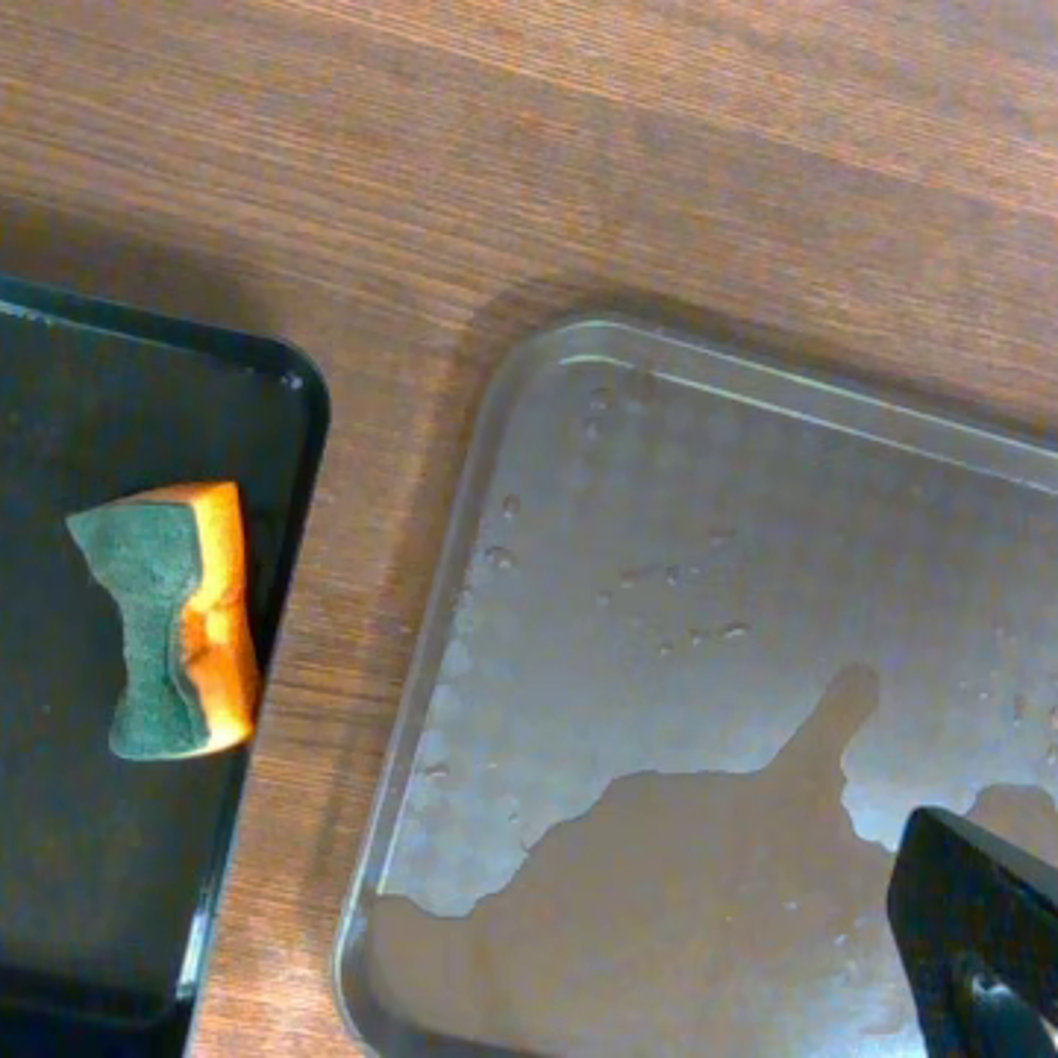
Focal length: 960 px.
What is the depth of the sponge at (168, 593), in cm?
32.7
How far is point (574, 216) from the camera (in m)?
0.38
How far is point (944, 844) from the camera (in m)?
0.09
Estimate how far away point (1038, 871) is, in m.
0.08
